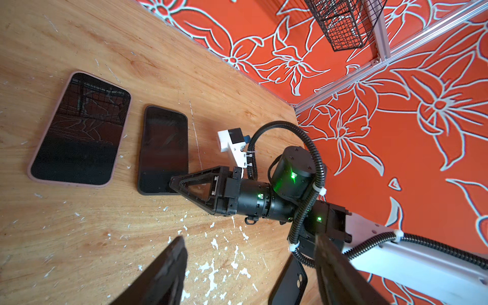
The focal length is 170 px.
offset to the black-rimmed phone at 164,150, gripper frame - Left 14 centimetres, down 5 centimetres, forward 20 centimetres
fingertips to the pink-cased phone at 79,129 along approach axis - 15 centimetres
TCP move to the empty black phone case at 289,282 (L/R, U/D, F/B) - Right 10 centimetres, down 37 centimetres, forward 17 centimetres
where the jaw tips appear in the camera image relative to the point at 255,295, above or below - Above
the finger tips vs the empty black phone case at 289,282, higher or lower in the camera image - Higher
